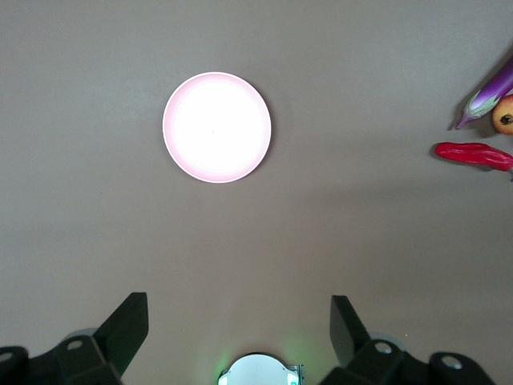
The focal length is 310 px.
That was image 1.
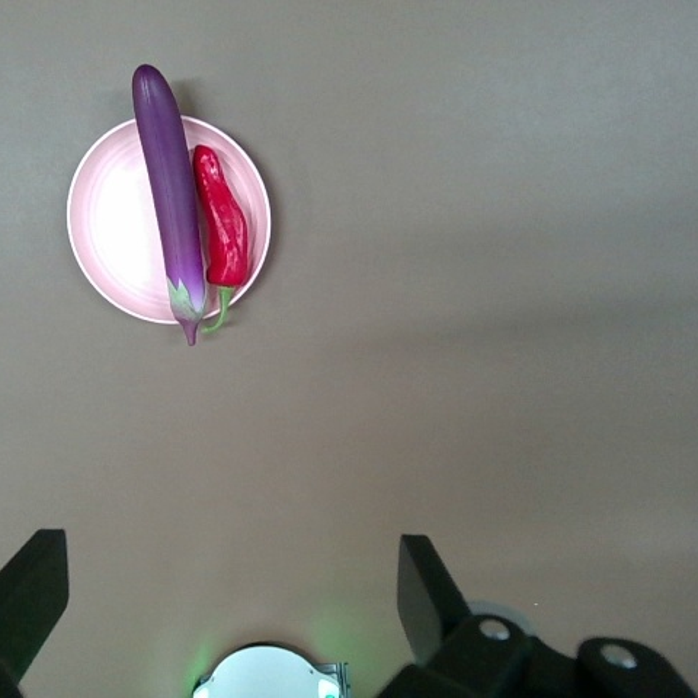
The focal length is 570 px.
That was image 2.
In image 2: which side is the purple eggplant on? Left.
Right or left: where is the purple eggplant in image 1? Right.
